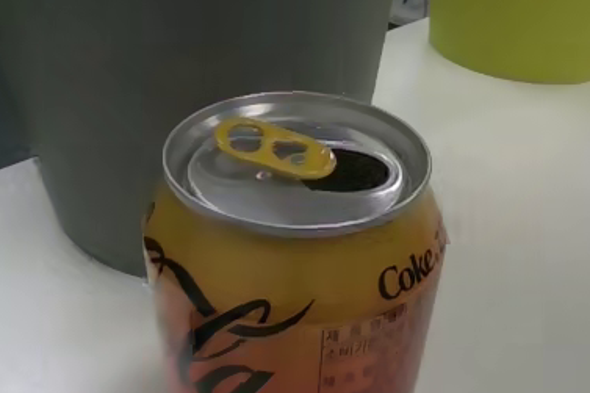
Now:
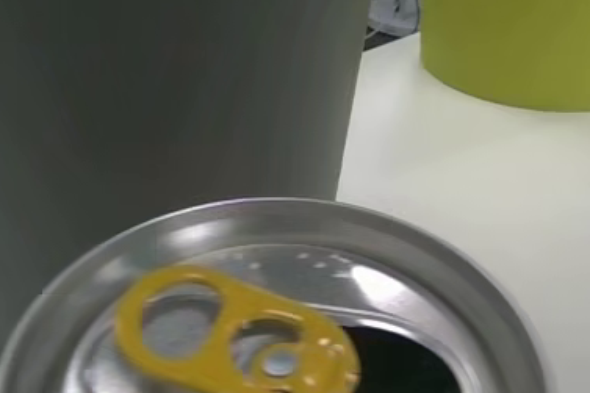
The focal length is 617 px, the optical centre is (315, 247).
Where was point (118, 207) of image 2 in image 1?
hidden
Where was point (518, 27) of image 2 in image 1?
[513, 10]
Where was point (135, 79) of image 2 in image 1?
[241, 32]
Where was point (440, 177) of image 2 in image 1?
[446, 135]
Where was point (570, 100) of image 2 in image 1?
[558, 74]
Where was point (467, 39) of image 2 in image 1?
[470, 22]
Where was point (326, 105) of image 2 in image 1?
[362, 59]
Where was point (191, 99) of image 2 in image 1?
[275, 48]
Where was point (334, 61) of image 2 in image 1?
[369, 26]
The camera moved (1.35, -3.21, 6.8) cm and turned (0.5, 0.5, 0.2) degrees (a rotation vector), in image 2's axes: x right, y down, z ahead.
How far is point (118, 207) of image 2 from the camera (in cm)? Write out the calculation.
In image 1: hidden, so can't triangulate
Estimated depth ≈ 16.1 cm
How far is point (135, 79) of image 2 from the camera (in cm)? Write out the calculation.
In image 1: (241, 32)
Lens distortion: small
Without the rotation = (241, 32) rotated by (-0.5, -0.5, -0.2) degrees = (235, 38)
Parallax in x = 235 - 135 = 100 px
Pixels from centre = 235 - 315 = -80 px
Depth = (focal length · move right - pixels from centre · move ahead) / parallax = (617 · 1.35 - (-80) · 6.8) / 100 = (832.95 - (-544)) / 100 = 1376.95 / 100 = 13.8 cm
